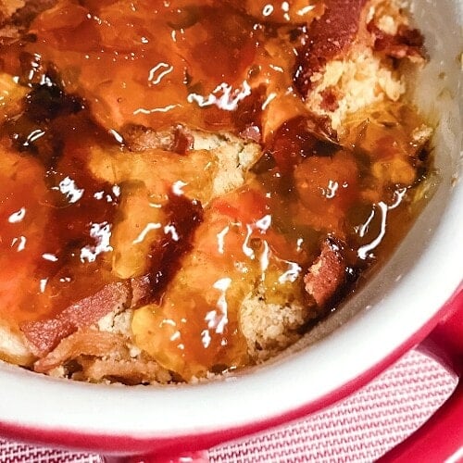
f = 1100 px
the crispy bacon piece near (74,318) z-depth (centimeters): 25.1
